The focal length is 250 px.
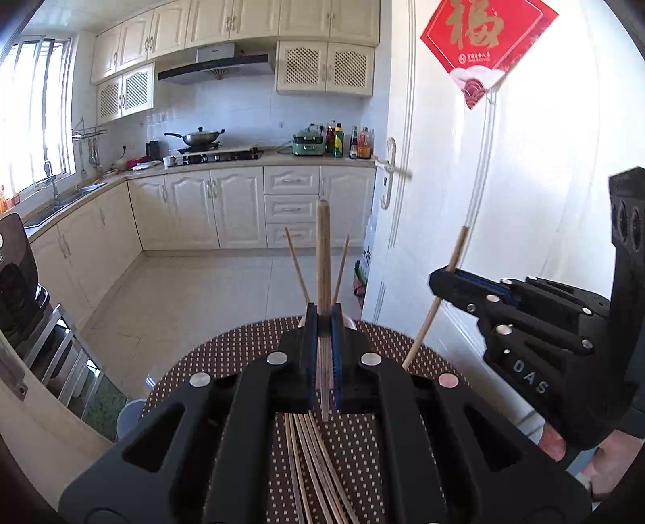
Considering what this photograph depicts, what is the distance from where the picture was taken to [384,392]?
0.206ft

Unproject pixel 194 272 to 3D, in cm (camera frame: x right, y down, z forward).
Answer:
(-96.4, 17.1, 167.8)

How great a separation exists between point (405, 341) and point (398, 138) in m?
0.577

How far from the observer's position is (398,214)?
2.508 feet

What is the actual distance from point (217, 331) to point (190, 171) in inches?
44.22

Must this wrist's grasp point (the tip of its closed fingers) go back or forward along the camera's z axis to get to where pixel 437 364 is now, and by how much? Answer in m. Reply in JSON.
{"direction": "forward", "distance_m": 0.247}

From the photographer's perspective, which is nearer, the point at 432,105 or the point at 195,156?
the point at 432,105

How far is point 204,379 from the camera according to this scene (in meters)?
0.066

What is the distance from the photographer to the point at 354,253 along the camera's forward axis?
6.559 feet

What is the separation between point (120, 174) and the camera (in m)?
1.527

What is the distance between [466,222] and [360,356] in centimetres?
49.0

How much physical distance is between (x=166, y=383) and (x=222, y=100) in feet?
7.030

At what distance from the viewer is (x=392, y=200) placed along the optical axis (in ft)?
2.543

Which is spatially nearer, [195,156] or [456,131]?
[456,131]

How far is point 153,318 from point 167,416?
1.588 metres

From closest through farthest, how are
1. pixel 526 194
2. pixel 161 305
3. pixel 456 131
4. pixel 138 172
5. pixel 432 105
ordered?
pixel 526 194 < pixel 456 131 < pixel 432 105 < pixel 161 305 < pixel 138 172

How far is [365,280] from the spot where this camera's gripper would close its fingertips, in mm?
1244

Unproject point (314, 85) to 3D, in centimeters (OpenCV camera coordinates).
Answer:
(-7.5, -123.2, 158.2)

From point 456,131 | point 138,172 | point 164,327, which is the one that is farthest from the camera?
point 138,172

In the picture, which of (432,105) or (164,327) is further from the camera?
(164,327)

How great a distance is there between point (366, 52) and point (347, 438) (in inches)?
84.94

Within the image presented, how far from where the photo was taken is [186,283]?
1.558 m

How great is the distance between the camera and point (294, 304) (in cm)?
148.1

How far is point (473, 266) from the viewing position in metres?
0.465

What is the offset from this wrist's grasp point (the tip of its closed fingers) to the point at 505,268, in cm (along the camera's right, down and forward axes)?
(33.9, 0.0, 24.7)

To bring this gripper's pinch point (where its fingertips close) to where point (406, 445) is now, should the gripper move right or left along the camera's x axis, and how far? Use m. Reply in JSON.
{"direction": "right", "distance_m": 0.019}

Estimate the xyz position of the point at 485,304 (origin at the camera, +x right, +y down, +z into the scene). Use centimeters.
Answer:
(8.5, 2.9, 11.0)
